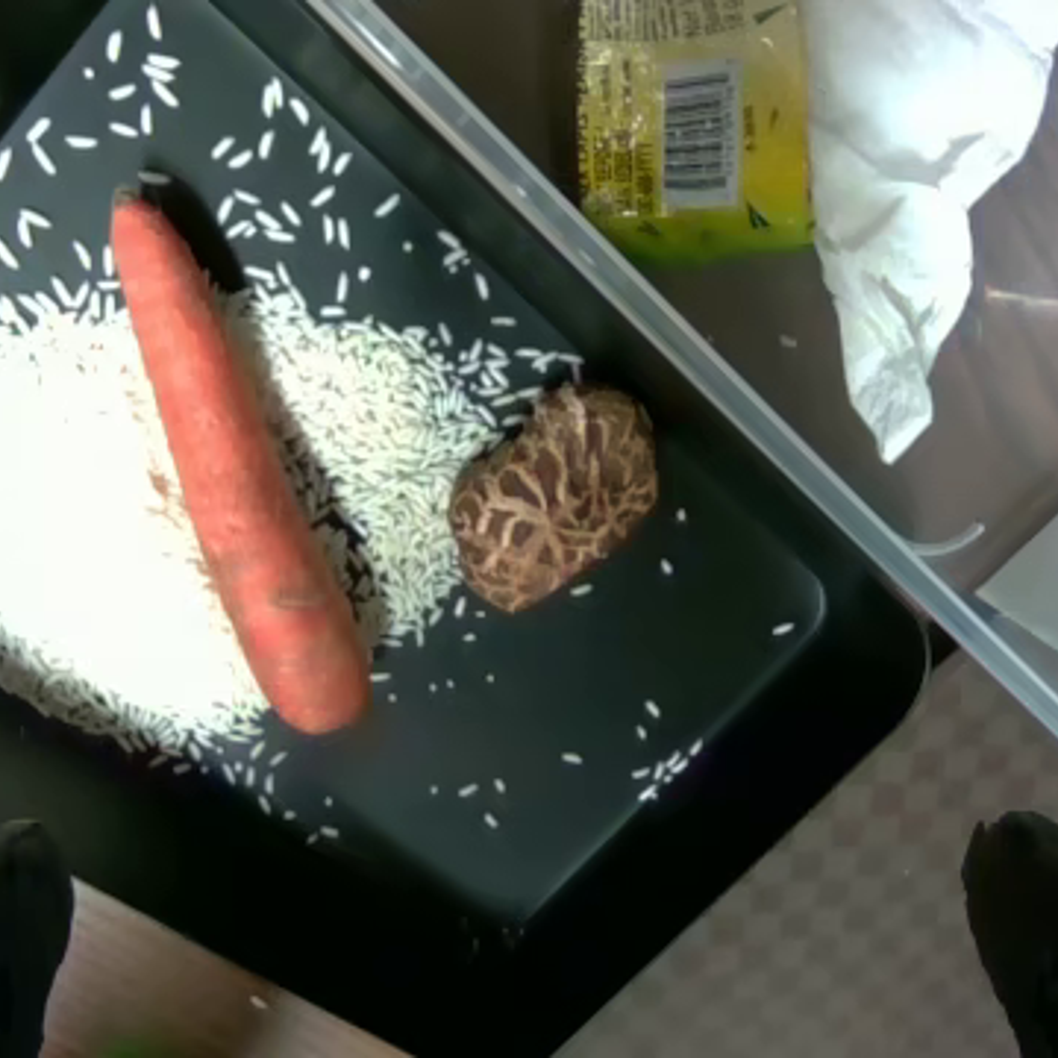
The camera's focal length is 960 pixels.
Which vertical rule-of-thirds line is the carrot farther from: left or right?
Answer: right
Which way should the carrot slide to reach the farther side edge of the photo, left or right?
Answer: right
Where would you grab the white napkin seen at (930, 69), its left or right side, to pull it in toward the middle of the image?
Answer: left
